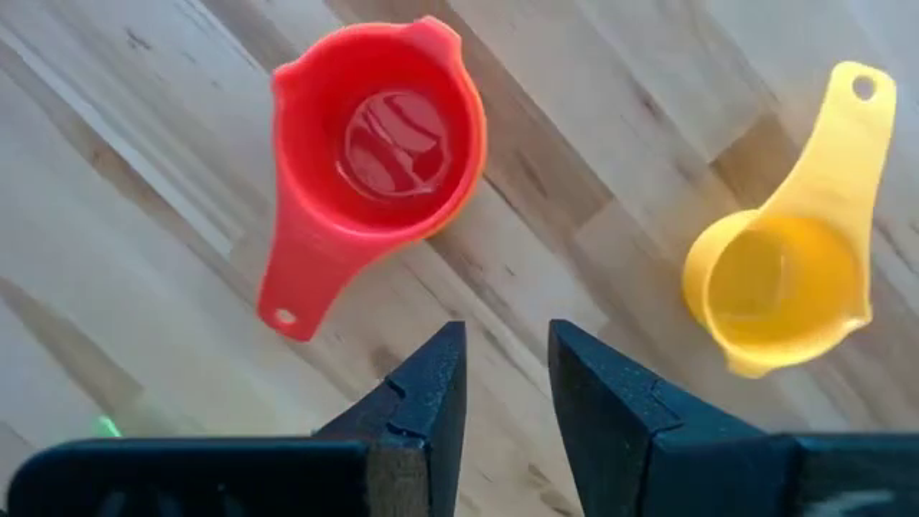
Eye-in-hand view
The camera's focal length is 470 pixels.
If you trim the photo inward from its right edge, which gets cut off first, the red cup at pixel (378, 102) or the small yellow plastic measuring cup at pixel (777, 270)? the small yellow plastic measuring cup
If the gripper moved right, as seen from its wrist camera, would that carry it toward the small yellow plastic measuring cup at pixel (777, 270)? yes
